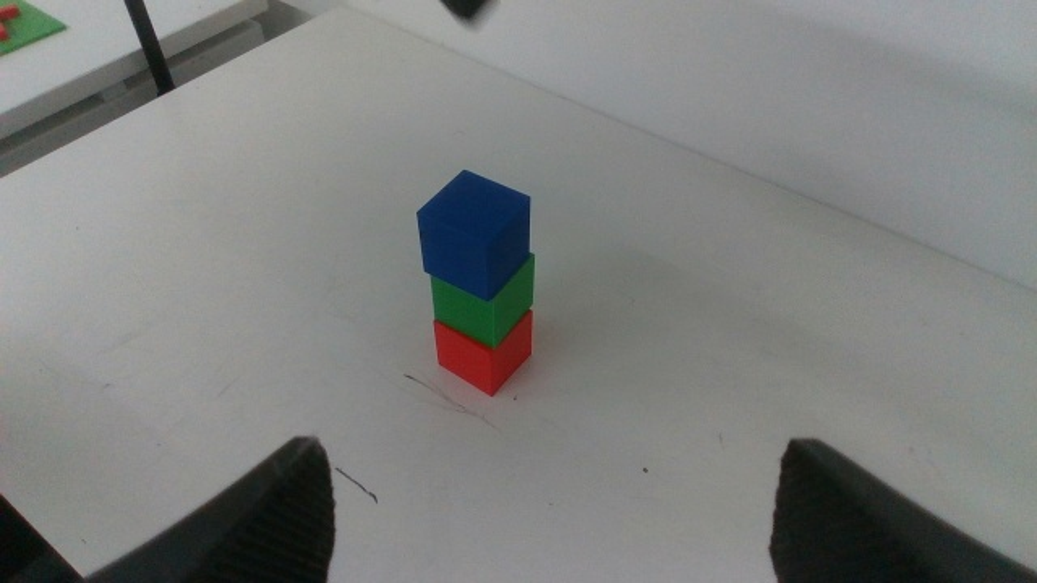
If this photo were cropped to just its left half, would most of the green board @ (49, 25) survive the crop?
=> Yes.
If you rotated this photo by 180 degrees, would the red cube @ (483, 365) be the lower of the two, compared with the blue cube @ (473, 219)?
=> No.
